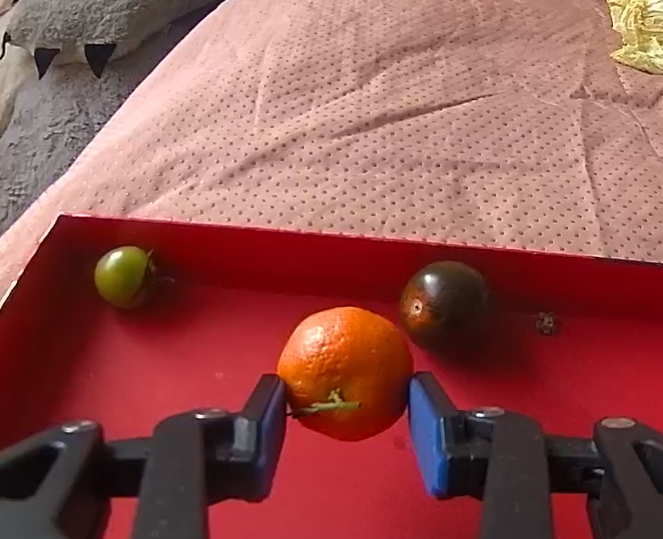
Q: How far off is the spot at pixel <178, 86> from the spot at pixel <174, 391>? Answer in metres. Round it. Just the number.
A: 0.24
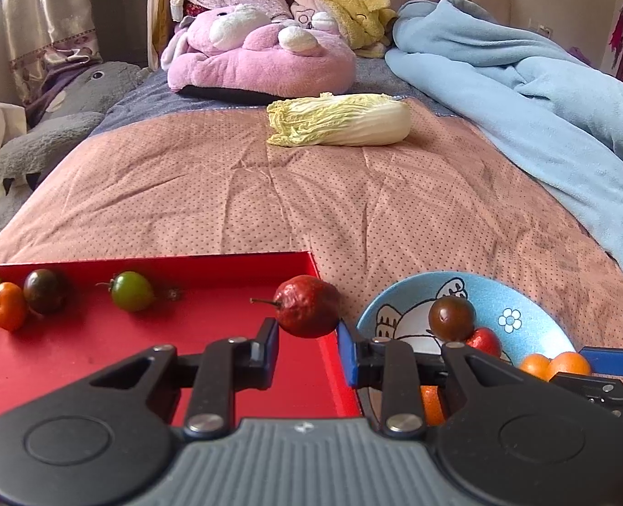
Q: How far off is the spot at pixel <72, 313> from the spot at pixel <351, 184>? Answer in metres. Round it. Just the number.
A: 0.33
